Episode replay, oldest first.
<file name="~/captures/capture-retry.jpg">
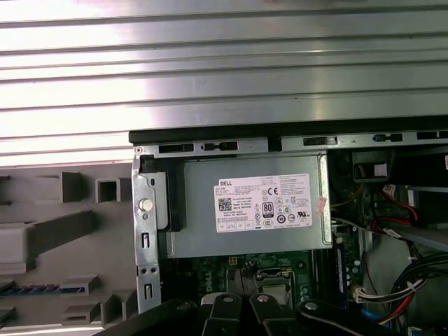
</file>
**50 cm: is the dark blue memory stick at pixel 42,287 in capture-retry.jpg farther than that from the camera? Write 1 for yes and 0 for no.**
0

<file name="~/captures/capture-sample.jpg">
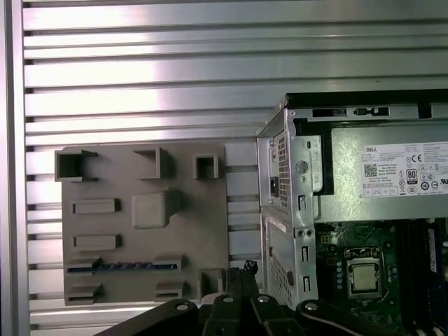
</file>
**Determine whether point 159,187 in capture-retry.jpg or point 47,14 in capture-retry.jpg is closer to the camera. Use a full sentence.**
Weighing point 159,187 in capture-retry.jpg against point 47,14 in capture-retry.jpg for camera distance, the nearer is point 159,187 in capture-retry.jpg.

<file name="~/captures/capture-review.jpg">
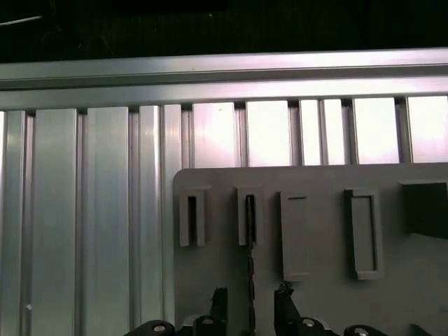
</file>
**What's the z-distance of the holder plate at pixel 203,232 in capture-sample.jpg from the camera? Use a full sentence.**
The holder plate at pixel 203,232 in capture-sample.jpg has a depth from the camera of 36.8 cm.

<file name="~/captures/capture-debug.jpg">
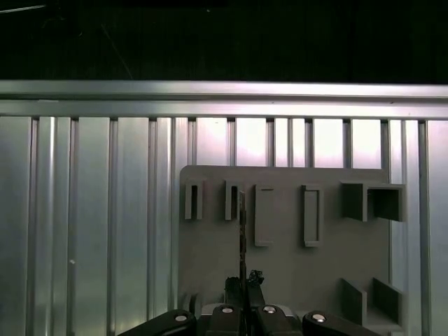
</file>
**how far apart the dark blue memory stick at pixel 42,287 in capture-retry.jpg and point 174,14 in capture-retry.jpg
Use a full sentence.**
In the real scene, the dark blue memory stick at pixel 42,287 in capture-retry.jpg and point 174,14 in capture-retry.jpg are separated by 40.8 cm, point to point.

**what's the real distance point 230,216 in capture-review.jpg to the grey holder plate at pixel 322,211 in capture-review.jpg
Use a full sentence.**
The segment joining point 230,216 in capture-review.jpg and the grey holder plate at pixel 322,211 in capture-review.jpg has a length of 6.4 cm.

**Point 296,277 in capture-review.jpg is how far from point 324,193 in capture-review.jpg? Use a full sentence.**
Measured in 3D, the distance from point 324,193 in capture-review.jpg to point 296,277 in capture-review.jpg is 6.0 cm.

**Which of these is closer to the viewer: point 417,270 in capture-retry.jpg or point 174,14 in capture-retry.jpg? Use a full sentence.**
Weighing point 417,270 in capture-retry.jpg against point 174,14 in capture-retry.jpg for camera distance, the nearer is point 417,270 in capture-retry.jpg.

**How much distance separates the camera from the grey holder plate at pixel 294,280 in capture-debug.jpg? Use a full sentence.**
Relative to the camera, the grey holder plate at pixel 294,280 in capture-debug.jpg sits at a depth of 27.1 cm.

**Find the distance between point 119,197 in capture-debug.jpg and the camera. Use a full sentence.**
Judging by eye, point 119,197 in capture-debug.jpg is 27.5 cm from the camera.

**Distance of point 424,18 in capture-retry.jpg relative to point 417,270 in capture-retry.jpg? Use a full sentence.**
A straight line from point 417,270 in capture-retry.jpg to point 424,18 in capture-retry.jpg would be 34.9 cm long.

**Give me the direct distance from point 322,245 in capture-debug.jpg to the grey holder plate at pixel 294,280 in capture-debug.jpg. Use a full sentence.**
Point 322,245 in capture-debug.jpg and the grey holder plate at pixel 294,280 in capture-debug.jpg are 4.5 cm apart.

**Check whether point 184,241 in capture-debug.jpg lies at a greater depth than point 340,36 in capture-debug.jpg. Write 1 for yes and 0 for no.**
0

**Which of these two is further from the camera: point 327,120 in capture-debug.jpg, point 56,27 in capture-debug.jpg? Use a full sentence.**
Comparing point 56,27 in capture-debug.jpg and point 327,120 in capture-debug.jpg, the more distant object is point 56,27 in capture-debug.jpg.

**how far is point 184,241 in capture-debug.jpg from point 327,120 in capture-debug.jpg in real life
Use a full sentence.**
Between point 327,120 in capture-debug.jpg and point 184,241 in capture-debug.jpg, the distance is 18.9 cm.

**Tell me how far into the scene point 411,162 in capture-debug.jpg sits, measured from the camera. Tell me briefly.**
The camera depth at point 411,162 in capture-debug.jpg is 28.3 cm.

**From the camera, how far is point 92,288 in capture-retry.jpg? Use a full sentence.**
Point 92,288 in capture-retry.jpg has a depth from the camera of 35.4 cm.

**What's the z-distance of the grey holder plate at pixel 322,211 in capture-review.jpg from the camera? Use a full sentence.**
Seen from the camera, the grey holder plate at pixel 322,211 in capture-review.jpg lies at a depth of 19.2 cm.

